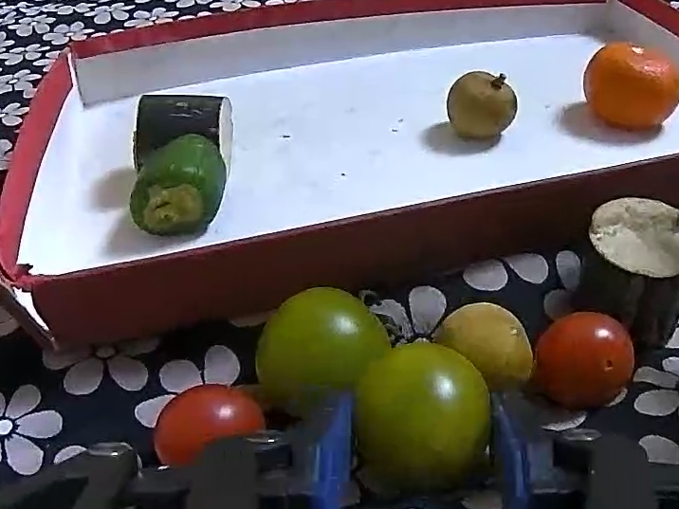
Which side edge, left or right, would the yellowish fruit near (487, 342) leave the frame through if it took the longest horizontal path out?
left

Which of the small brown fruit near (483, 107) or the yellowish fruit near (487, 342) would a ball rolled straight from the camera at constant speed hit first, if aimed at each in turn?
the yellowish fruit

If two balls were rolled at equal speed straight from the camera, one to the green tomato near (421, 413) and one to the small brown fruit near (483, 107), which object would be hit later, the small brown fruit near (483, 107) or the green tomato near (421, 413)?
the small brown fruit

